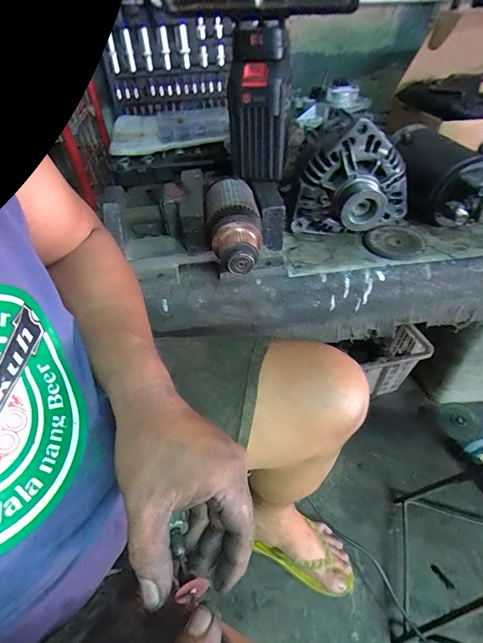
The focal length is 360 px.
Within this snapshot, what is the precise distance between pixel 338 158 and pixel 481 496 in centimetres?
81.4

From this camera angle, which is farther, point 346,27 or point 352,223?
point 346,27

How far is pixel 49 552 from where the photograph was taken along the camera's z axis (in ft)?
0.836

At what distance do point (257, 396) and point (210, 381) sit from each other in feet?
0.189

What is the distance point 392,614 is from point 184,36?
126.8 cm

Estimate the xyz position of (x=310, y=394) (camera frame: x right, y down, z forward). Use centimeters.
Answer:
(7.1, 7.5, 36.6)

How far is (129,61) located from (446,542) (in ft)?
4.194

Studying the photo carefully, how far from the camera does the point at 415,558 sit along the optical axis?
0.746 metres

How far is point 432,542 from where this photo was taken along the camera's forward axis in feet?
2.504

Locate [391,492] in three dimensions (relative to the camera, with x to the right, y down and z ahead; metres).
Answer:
(0.349, 0.400, 0.828)

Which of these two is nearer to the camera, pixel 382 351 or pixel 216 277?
pixel 216 277

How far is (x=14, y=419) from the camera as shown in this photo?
256 mm

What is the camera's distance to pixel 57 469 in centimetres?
26.3

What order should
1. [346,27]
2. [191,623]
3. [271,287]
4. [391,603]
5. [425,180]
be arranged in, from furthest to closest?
[346,27] > [391,603] > [425,180] > [271,287] > [191,623]

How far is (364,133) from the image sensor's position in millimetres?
469

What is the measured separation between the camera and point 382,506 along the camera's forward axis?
31.89 inches

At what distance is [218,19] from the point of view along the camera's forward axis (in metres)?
0.780

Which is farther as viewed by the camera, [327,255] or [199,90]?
[199,90]

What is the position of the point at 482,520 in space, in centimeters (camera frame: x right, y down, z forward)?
(52.9, 43.7, 78.0)

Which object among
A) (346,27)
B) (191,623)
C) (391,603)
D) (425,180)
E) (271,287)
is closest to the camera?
(191,623)

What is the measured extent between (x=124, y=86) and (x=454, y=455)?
1.180 m

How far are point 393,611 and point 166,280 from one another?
748 millimetres

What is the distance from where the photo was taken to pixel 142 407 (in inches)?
10.46
